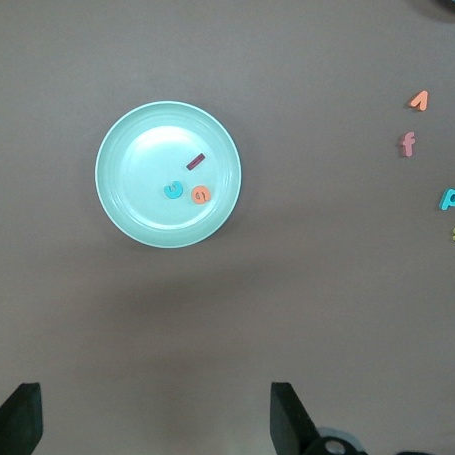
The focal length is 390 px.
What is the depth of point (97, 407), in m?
0.636
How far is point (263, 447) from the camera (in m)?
0.659
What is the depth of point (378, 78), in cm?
52.4
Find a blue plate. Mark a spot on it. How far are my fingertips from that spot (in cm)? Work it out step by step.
Where the fingertips would meet: at (157, 391), depth ≈ 16.4 cm
Blue plate: at (149, 149), depth ≈ 53.7 cm
Forward = object depth - fingertip depth = 53.7 - 16.4 = 37.3 cm
Right of the fingertips ≈ -3.5 cm
Down from the fingertips ≈ -19.4 cm
Distance = √(forward² + right² + down²) = √(37.3² + (-3.5)² + (-19.4)²) = 42.2 cm
